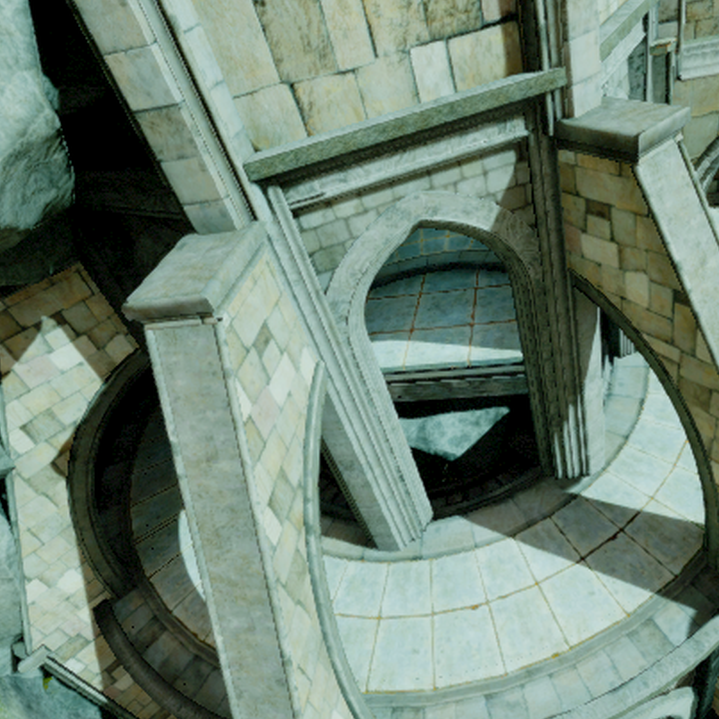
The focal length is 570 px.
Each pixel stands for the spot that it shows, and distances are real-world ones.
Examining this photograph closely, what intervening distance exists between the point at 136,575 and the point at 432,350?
7.66 metres

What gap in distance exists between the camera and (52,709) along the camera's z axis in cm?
1217

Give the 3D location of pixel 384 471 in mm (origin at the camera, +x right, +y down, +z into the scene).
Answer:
(450, 1715, 9057)

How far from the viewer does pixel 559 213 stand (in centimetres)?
678

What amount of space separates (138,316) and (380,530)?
5954mm

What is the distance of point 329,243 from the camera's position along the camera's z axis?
6786mm

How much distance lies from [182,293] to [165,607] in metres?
7.76

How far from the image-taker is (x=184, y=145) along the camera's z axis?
18.0 ft

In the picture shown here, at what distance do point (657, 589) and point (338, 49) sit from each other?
8.51m

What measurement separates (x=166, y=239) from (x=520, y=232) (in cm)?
473

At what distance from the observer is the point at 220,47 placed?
17.8 ft

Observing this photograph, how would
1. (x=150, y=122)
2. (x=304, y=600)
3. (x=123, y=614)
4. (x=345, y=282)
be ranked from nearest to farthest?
(x=150, y=122) < (x=304, y=600) < (x=345, y=282) < (x=123, y=614)

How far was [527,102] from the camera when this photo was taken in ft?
19.4

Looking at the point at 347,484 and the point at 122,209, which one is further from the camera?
the point at 347,484

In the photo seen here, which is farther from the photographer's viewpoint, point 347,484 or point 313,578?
point 347,484

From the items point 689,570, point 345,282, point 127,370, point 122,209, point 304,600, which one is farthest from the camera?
point 127,370

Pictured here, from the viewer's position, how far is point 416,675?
8654 mm

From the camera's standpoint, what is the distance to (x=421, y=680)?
8.58 metres

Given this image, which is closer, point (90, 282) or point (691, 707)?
point (90, 282)

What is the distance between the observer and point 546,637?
27.5ft

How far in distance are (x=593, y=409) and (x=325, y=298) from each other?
4.93m

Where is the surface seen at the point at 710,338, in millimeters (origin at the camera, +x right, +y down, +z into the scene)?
(3883, -239, 5804)

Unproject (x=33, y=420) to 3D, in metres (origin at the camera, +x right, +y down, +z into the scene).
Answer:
(-4.78, 0.85, 9.45)
